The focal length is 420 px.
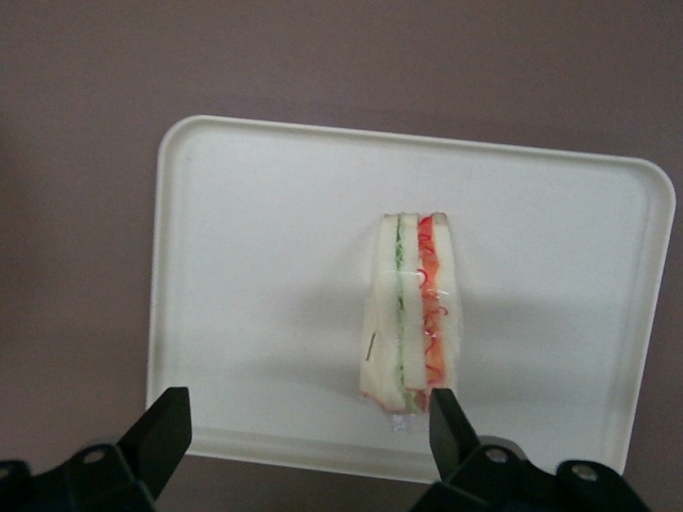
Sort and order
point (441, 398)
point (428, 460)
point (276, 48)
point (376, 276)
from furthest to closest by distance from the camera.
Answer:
point (428, 460), point (276, 48), point (376, 276), point (441, 398)

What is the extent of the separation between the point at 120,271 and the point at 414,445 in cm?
27.5

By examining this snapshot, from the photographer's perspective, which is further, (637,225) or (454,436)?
(637,225)

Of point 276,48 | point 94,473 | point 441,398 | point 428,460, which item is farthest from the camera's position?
point 428,460

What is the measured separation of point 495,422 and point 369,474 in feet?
0.361

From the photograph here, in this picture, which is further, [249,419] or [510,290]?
[249,419]

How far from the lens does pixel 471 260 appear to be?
316 millimetres

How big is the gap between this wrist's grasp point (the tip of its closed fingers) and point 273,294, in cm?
17.0

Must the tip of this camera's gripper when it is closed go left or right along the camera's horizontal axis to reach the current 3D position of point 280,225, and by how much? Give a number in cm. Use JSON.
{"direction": "left", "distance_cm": 3.7}

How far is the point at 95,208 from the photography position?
1.069 ft

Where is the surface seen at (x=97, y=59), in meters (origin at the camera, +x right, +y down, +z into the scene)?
(-0.188, -0.154, 0.313)

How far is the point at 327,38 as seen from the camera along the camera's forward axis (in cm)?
30.4

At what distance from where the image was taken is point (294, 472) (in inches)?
13.48

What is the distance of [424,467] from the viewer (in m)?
0.335

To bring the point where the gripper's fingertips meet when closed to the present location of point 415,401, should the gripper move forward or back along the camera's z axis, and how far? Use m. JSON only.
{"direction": "forward", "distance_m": 0.077}

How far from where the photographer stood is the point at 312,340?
32.8 centimetres

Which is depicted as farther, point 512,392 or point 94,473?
point 512,392

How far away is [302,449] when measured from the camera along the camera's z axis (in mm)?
338

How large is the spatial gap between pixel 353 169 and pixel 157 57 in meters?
0.171

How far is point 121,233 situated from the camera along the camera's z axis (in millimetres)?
327

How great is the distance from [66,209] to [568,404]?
1.397 feet

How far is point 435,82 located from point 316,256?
157 mm

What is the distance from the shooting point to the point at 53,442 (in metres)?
0.349

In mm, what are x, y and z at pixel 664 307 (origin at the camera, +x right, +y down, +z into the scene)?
(244, 35, 313)

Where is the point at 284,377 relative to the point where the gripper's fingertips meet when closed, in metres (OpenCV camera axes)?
(-0.036, 0.040, 0.168)

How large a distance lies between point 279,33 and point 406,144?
125 millimetres

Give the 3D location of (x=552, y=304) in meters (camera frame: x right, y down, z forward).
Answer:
(0.159, 0.033, 0.316)
